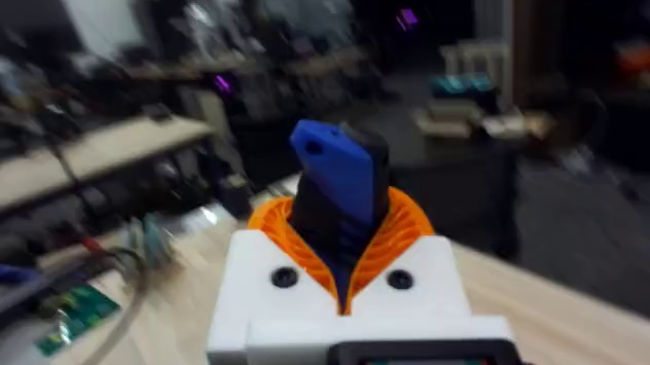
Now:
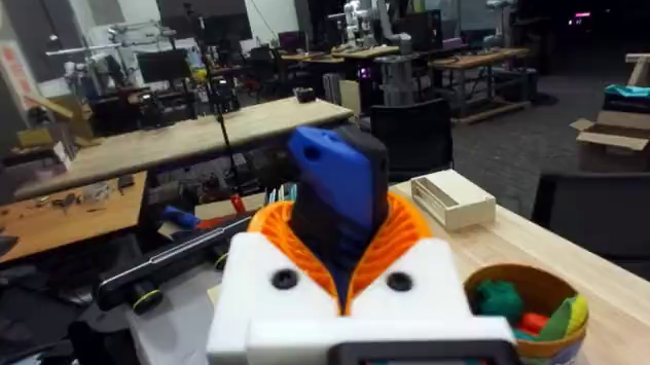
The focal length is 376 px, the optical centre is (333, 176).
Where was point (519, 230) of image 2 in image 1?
hidden
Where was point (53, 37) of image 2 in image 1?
out of view
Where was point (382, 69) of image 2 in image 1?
[242, 81]
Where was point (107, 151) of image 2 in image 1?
out of view
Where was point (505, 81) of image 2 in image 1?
[355, 83]
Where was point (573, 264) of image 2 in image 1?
hidden
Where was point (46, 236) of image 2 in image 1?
out of view
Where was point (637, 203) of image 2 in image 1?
[454, 176]
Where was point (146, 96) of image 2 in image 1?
out of view
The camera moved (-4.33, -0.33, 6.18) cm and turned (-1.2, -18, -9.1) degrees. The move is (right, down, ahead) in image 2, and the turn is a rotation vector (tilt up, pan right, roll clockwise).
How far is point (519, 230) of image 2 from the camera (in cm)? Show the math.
Match in image 1: hidden, so can't triangulate
Depth by eye ≈ 75.4 cm
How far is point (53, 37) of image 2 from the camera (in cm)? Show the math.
Match in image 1: out of view, so can't triangulate
Depth by eye ≈ 407.7 cm
